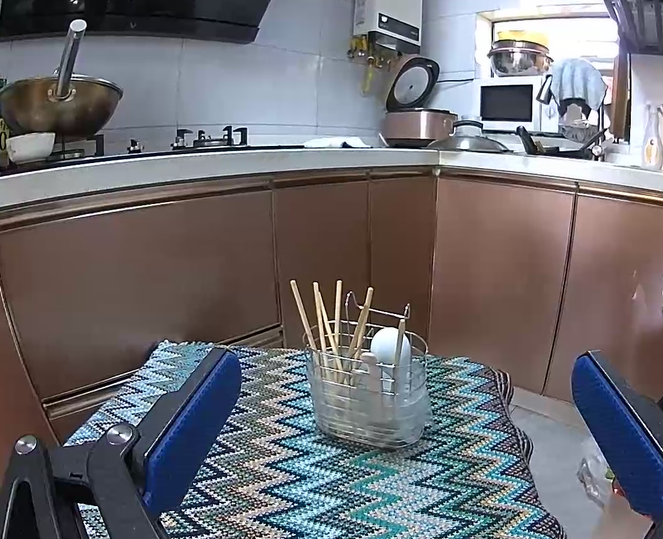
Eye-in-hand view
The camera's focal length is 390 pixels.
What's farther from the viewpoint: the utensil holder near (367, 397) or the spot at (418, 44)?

The spot at (418, 44).

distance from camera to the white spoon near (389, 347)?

Roughly 40.7 cm.

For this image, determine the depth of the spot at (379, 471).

Roughly 40.7 cm.

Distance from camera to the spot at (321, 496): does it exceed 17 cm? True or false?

True.

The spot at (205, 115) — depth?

Roughly 119.6 cm.

